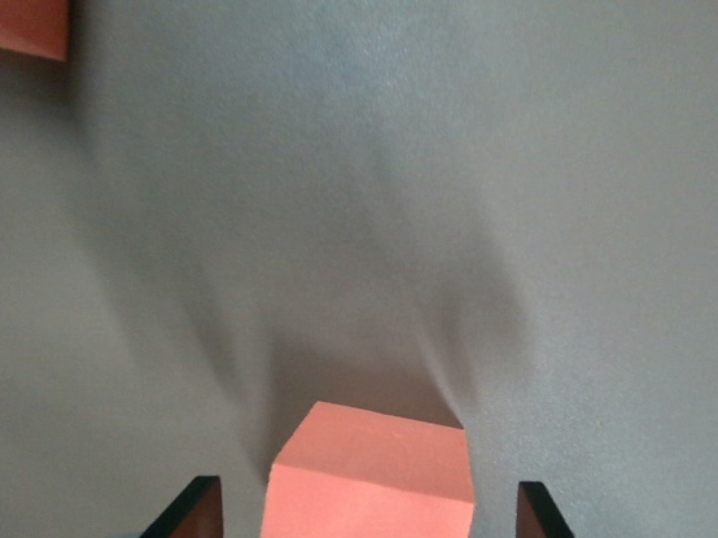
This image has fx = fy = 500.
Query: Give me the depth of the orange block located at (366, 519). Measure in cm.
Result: 14.9 centimetres.
